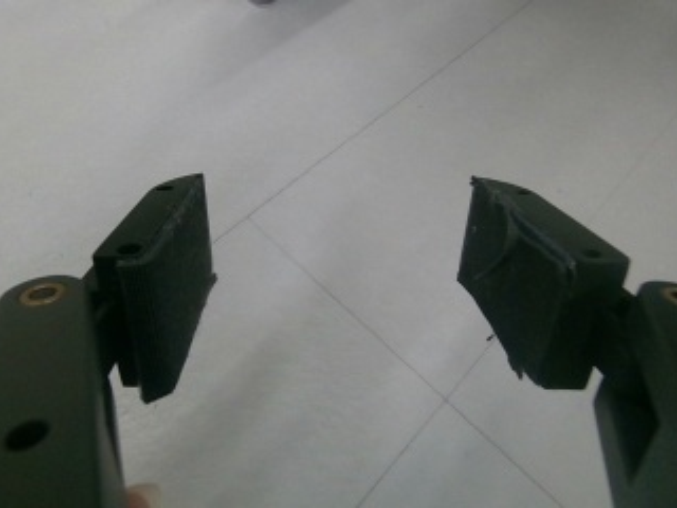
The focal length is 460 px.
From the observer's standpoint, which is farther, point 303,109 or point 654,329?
point 303,109

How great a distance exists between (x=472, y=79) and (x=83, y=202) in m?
0.177

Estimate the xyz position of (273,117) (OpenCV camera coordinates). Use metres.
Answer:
(-0.028, -0.058, 0.193)

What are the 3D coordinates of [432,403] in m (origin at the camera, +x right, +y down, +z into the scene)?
(0.028, 0.045, 0.141)

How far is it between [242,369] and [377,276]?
0.056 metres

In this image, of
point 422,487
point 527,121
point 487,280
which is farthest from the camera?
point 527,121

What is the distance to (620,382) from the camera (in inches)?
2.96

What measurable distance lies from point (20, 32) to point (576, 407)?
277 millimetres

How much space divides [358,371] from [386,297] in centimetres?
2.8

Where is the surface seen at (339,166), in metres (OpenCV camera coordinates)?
(0.000, -0.035, 0.183)

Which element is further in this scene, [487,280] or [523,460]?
[523,460]

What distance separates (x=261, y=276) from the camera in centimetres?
15.6

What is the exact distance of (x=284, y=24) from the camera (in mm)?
225

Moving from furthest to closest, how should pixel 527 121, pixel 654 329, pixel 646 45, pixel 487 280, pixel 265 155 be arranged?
pixel 646 45, pixel 527 121, pixel 265 155, pixel 487 280, pixel 654 329

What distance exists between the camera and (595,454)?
140 mm

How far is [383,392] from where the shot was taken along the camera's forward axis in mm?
141

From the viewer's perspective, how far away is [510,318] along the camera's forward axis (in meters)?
0.098

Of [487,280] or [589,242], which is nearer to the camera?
[589,242]

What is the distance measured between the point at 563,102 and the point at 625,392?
17.7 cm

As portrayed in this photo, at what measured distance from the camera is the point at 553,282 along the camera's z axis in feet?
0.272

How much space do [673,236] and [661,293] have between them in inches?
5.19

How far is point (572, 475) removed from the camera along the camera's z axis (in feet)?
0.446

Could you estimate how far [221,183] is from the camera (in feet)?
0.570
